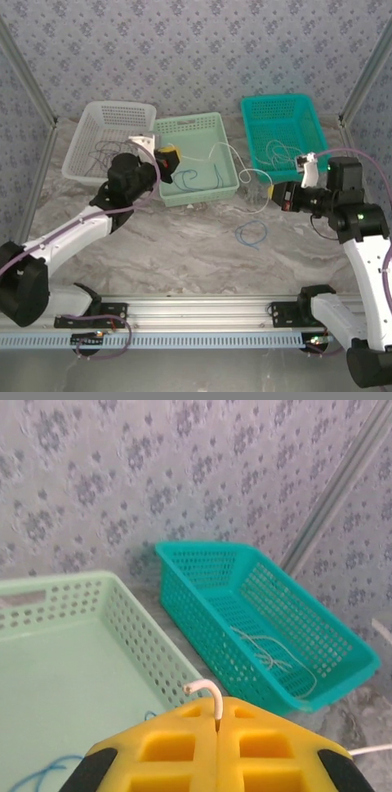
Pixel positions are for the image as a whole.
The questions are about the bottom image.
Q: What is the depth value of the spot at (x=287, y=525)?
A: 75.3cm.
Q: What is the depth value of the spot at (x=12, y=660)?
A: 38.5cm.
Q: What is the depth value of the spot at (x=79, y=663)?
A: 41.5cm.
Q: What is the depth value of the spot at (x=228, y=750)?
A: 6.3cm.
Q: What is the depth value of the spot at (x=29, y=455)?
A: 39.5cm.
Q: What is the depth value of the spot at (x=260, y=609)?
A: 66.6cm.
